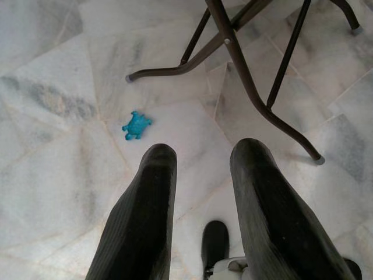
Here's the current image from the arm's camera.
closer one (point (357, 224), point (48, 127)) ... Point (357, 224)
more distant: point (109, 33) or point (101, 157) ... Point (109, 33)
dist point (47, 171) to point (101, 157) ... 169 millimetres
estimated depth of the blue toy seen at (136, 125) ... 720 millimetres
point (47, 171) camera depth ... 717 millimetres
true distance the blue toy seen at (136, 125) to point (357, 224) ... 670 millimetres
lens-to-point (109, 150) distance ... 720 millimetres
